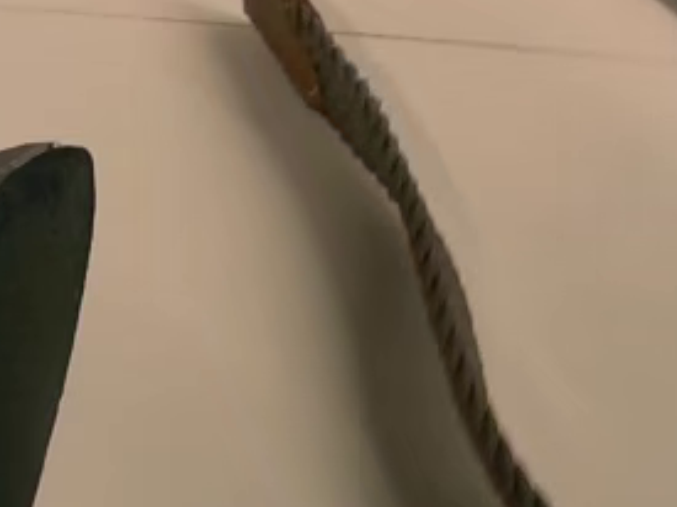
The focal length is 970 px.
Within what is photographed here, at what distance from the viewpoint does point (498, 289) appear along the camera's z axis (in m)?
0.19

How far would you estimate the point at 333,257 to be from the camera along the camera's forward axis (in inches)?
7.82

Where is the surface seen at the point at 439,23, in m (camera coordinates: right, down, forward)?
(0.024, -0.057, 0.229)

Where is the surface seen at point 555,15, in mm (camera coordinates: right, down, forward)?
(52, -58, 228)

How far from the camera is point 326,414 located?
179 mm

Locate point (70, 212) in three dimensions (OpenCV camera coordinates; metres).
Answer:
(-0.026, -0.004, 0.092)

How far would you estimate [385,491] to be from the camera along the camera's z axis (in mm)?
171

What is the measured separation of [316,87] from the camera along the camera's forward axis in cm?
21.5

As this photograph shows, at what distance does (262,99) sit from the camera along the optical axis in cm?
22.3

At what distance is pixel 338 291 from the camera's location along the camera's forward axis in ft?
0.64

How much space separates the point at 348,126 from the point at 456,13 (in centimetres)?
4.7

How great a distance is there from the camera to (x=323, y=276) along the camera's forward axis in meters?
0.20

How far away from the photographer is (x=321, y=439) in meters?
0.18
